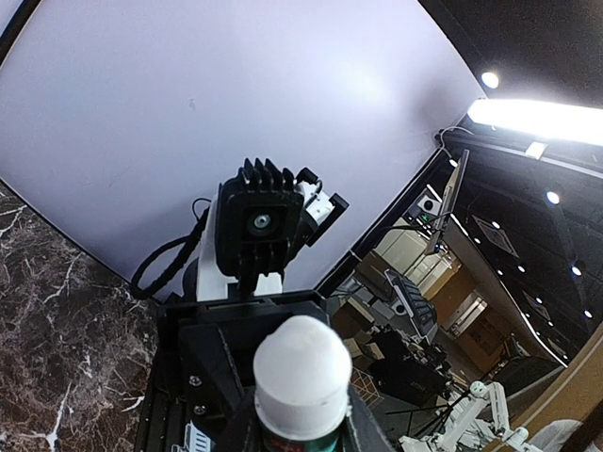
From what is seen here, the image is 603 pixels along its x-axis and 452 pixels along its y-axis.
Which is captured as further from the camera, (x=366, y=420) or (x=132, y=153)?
(x=132, y=153)

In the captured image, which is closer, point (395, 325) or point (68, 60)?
point (68, 60)

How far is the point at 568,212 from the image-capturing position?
8.718ft

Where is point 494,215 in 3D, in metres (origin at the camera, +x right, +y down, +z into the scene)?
(3.312, -0.198, 4.635)

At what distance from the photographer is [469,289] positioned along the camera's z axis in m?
5.452

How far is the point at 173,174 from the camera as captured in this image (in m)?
0.660

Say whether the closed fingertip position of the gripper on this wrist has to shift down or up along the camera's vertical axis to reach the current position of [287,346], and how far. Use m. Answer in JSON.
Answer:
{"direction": "up", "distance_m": 0.030}

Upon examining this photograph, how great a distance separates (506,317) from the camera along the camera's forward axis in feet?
17.344

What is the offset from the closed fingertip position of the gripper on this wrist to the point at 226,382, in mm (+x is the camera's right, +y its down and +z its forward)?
(-31, 12, 32)

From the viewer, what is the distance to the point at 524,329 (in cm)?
524.3

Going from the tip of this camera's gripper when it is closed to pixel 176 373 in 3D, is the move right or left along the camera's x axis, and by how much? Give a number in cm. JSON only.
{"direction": "left", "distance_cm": 7.1}

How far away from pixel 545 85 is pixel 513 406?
7.765ft

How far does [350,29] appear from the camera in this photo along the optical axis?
0.611 metres

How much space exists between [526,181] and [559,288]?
227.4 cm

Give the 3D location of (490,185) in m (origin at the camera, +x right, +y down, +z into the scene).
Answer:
(2.810, -0.587, 4.007)

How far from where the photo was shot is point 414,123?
0.705 meters

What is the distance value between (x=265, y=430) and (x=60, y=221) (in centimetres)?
79.8

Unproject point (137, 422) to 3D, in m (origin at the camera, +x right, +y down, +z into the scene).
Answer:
(-0.234, 0.293, 0.385)

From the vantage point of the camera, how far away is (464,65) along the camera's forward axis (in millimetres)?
671

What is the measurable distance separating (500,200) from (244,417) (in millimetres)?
5136

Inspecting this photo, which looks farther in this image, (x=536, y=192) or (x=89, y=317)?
(x=536, y=192)

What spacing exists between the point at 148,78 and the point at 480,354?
634.7cm

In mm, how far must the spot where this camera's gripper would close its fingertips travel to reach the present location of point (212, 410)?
83

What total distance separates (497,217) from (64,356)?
558.3cm

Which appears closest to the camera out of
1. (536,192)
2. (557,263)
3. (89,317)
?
(89,317)

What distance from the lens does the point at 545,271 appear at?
4094 millimetres

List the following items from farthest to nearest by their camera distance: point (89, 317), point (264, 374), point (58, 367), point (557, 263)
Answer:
point (557, 263)
point (89, 317)
point (58, 367)
point (264, 374)
